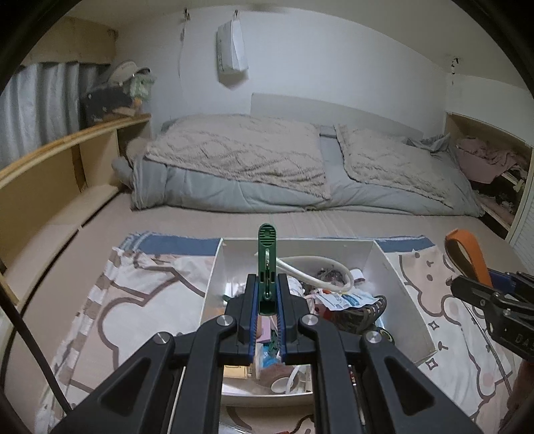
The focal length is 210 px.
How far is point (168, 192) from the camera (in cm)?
64.0
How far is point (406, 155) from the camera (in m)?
0.809
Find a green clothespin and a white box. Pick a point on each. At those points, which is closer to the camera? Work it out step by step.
Green clothespin: at (267, 232), depth: about 11.8 cm
White box: at (236, 261), depth: about 39.2 cm
Comparison: 11.8 < 39.2
Answer: green clothespin
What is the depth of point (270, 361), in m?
0.251
